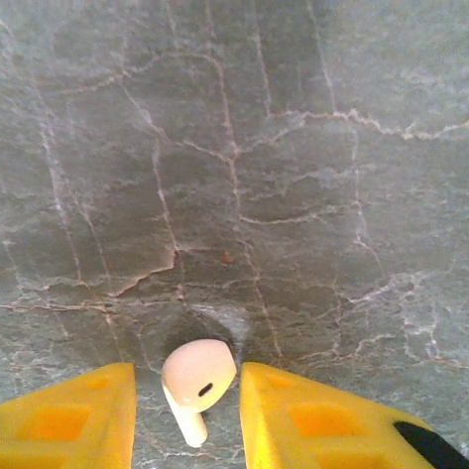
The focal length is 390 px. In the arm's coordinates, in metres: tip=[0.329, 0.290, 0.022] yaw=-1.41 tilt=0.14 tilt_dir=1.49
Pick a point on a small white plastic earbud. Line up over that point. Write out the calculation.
Small white plastic earbud: at (198, 371)
Where the gripper would land: (188, 380)
Gap right in the picture ≈ 0.003 m
Gap up in the picture ≈ 0.007 m
Picture right, in the arm's axes = (cos(yaw), sin(yaw)) = (cos(-1.41), sin(-1.41)) = (0.160, -0.987)
Picture up, in the arm's axes = (-sin(yaw), cos(yaw)) = (0.987, 0.160)
Move = gap right * picture right + gap up * picture up = 0.003 * (0.160, -0.987) + 0.007 * (0.987, 0.160) = (0.007, -0.002) m
Target = tip + move = (0.329, 0.290) + (0.007, -0.002) = (0.336, 0.288) m
Distance to move = sqrt(0.007^2 + (-0.002)^2) = 0.007 m
Lined up already (within 0.02 m)? 0.007 < 0.02, so yes
